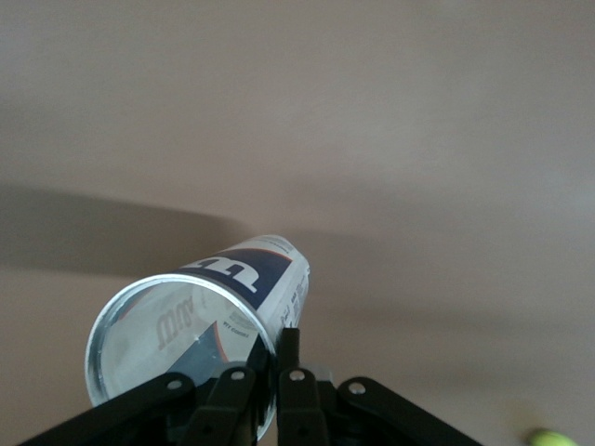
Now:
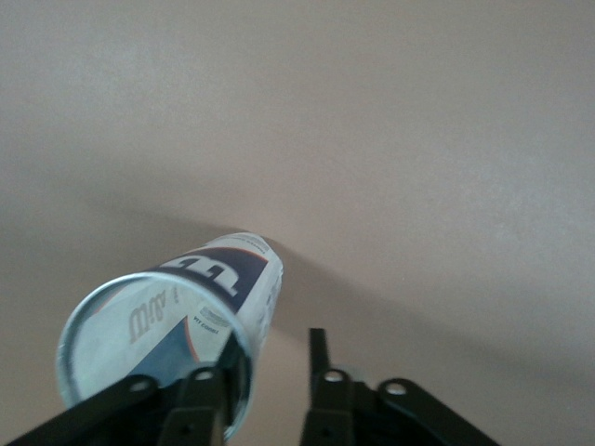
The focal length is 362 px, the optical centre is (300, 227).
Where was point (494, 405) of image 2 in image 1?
[381, 348]
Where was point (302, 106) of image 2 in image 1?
[209, 163]
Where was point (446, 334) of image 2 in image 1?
[346, 313]
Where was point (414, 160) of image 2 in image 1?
[307, 193]
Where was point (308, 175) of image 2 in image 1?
[224, 219]
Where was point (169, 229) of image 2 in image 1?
[105, 289]
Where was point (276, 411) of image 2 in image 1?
hidden
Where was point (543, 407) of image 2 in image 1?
[410, 340]
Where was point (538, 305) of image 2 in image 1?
[402, 277]
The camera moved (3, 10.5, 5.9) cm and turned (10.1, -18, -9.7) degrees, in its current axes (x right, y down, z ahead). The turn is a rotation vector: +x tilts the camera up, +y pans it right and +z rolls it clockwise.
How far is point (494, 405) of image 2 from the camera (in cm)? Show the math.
In image 1: (381, 348)
Lens distortion: small
Without the rotation = (381, 348) rotated by (-10.1, 18, 9.7) degrees = (494, 472)
Shift in y = 472 - 405 = 67 px
Pixels from centre = 472 - 227 = 245 px
Depth = (focal length * move down - pixels from centre * move ahead) / shift = (362 * 10.5 - 245 * 5.9) / 67 = (3801 - 1445.5) / 67 = 2355.5 / 67 = 35.2 cm
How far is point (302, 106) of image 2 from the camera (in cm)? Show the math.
In image 1: (209, 163)
Lens distortion: small
Without the rotation = (209, 163) rotated by (-10.1, 18, 9.7) degrees = (331, 224)
Shift in y = 224 - 106 = 118 px
Pixels from centre = 224 - 227 = -3 px
Depth = (focal length * move down - pixels from centre * move ahead) / shift = (362 * 10.5 - (-3) * 5.9) / 118 = (3801 - (-17.7)) / 118 = 3818.7 / 118 = 32.4 cm
